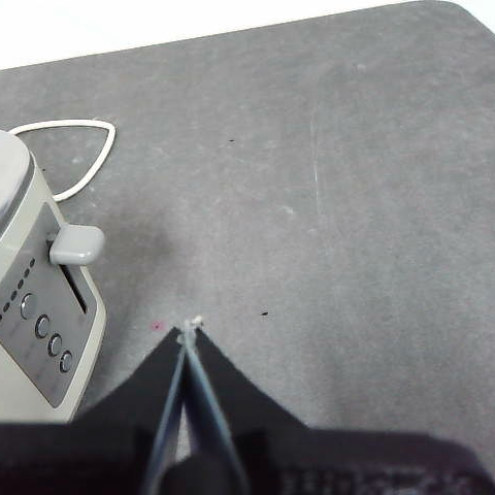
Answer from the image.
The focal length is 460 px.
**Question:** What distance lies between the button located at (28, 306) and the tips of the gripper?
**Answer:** 153 millimeters

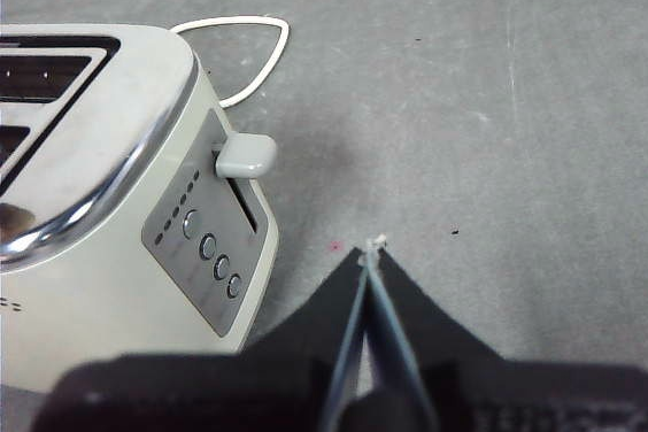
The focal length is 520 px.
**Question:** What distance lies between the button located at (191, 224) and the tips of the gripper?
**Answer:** 153 millimeters

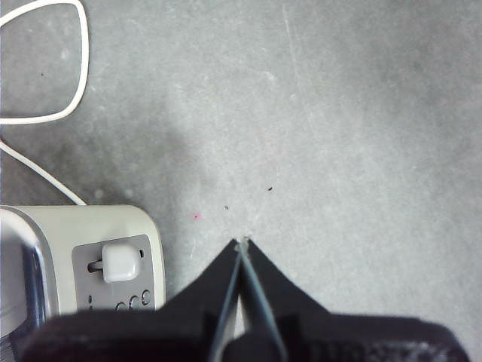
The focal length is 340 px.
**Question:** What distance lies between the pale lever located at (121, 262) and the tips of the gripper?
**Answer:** 157 millimeters

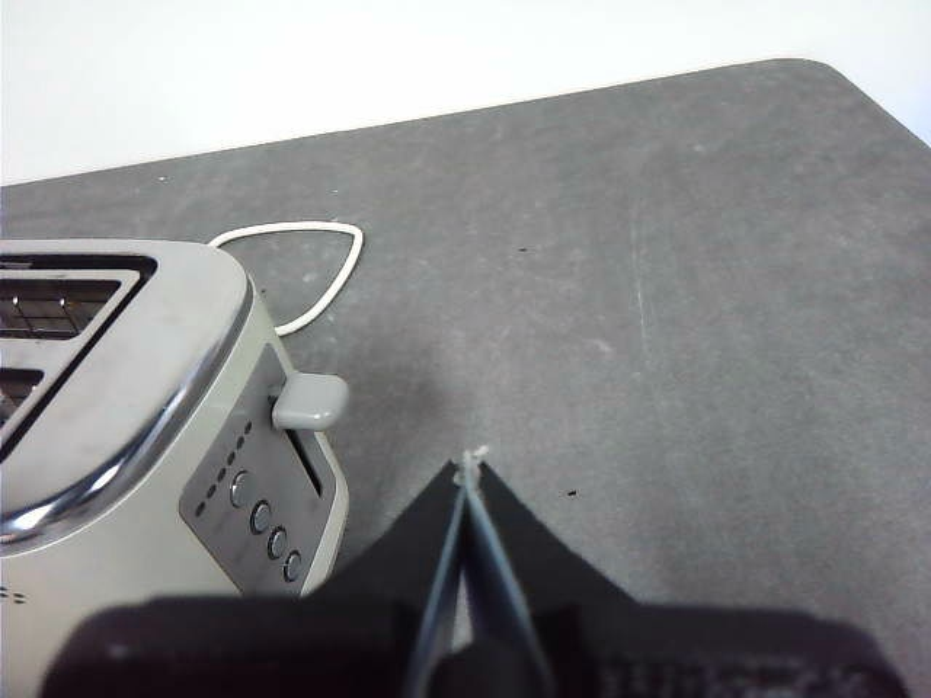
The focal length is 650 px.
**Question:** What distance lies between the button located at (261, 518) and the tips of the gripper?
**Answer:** 173 millimeters

